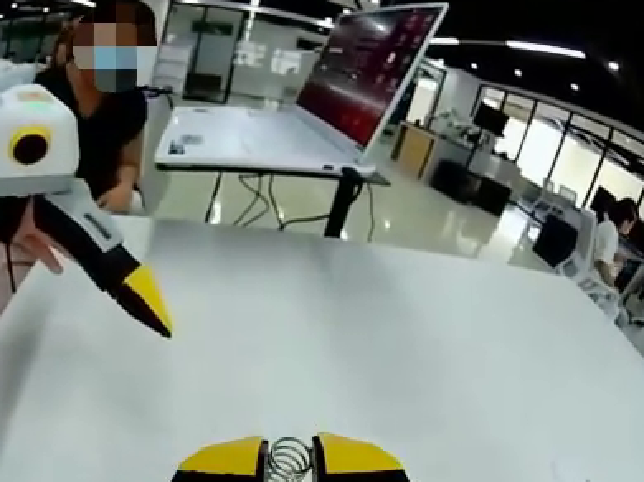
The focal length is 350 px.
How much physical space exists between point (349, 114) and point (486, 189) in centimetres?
486.5

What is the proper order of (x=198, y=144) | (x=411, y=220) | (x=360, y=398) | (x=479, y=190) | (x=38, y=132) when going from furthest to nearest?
1. (x=479, y=190)
2. (x=411, y=220)
3. (x=198, y=144)
4. (x=360, y=398)
5. (x=38, y=132)

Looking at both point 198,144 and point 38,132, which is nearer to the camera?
point 38,132

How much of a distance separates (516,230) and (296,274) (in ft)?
16.548

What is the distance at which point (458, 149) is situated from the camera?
4726mm

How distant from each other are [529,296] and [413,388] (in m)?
0.463

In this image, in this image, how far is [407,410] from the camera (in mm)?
296

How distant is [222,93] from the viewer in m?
5.252

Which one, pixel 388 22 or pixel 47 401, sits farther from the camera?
pixel 388 22

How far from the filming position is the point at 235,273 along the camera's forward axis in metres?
0.422

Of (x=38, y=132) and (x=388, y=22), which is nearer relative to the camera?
(x=38, y=132)

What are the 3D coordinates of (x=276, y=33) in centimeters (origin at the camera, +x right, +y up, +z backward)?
(-62.2, 342.2, -498.8)

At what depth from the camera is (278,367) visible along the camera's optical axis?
0.304 meters

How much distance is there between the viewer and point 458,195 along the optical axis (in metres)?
4.769

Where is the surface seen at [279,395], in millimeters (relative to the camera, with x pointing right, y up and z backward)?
(-34, -131, -275)

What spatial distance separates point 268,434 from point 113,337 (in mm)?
169

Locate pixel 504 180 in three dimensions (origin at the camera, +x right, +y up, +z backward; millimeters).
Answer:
(2870, 1010, -4929)

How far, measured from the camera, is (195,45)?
4860mm

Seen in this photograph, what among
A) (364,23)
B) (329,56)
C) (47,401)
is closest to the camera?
(47,401)

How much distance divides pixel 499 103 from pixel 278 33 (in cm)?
400.1

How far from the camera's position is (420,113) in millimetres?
5665

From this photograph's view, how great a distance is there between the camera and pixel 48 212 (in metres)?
0.183

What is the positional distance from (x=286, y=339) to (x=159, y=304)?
0.167 metres
